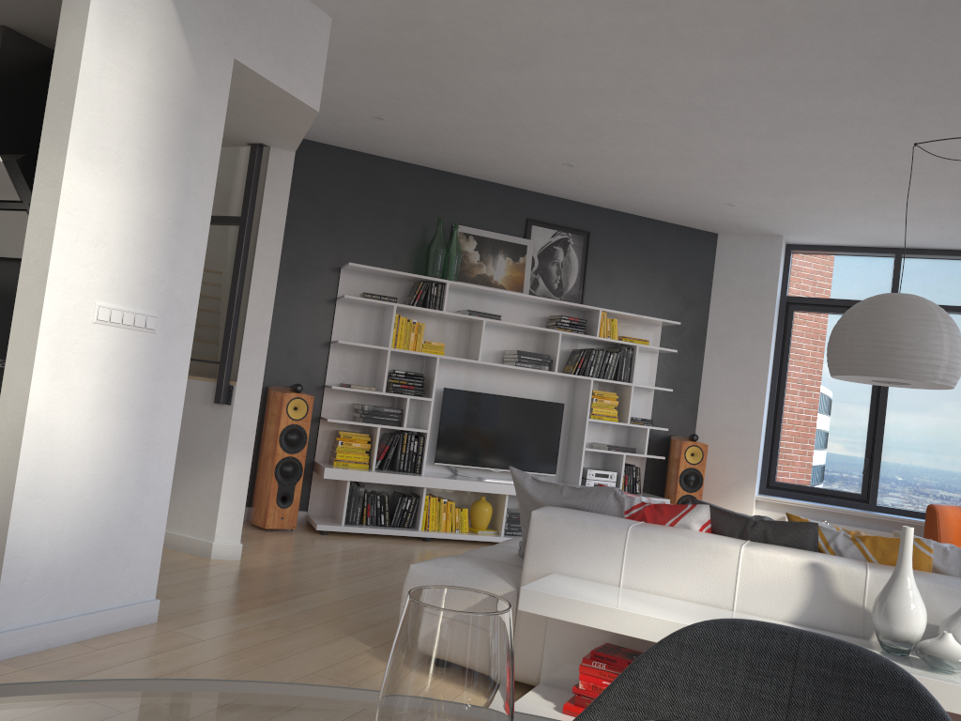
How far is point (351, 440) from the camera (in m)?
6.52
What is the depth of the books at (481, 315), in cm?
687.4
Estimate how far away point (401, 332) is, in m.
6.61
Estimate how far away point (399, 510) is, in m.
6.48
